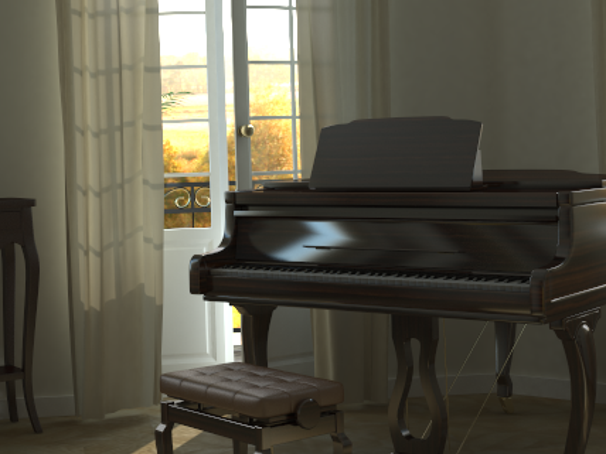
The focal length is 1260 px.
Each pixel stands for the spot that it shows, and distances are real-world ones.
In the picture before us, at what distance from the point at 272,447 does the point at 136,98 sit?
191 cm

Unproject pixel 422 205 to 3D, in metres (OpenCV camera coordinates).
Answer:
(0.44, -0.08, 4.74)

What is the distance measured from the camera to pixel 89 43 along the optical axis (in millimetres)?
6060

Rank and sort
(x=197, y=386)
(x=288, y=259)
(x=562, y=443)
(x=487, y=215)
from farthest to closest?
(x=562, y=443) → (x=288, y=259) → (x=487, y=215) → (x=197, y=386)

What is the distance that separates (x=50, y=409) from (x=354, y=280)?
2.30 metres

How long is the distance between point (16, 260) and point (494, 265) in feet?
8.90

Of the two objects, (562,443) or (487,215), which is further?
(562,443)

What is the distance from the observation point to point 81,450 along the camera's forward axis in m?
5.63

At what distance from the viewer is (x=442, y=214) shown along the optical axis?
4679 millimetres

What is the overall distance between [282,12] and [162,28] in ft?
2.14

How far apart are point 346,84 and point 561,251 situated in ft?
7.25

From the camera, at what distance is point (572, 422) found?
4.58 metres

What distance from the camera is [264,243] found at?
5.15m

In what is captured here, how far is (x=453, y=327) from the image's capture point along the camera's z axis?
672cm

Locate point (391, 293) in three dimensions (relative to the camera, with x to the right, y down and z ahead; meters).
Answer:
(0.32, 0.24, 4.60)

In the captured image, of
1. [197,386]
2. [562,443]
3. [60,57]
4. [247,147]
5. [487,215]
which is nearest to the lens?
[197,386]

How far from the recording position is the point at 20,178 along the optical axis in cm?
624

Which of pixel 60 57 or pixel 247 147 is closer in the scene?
pixel 60 57

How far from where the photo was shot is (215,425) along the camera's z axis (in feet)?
13.8

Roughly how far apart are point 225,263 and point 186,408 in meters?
0.96

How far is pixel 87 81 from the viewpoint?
612 cm

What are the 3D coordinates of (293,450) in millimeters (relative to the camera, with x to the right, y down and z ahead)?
(-45, 978, 5595)
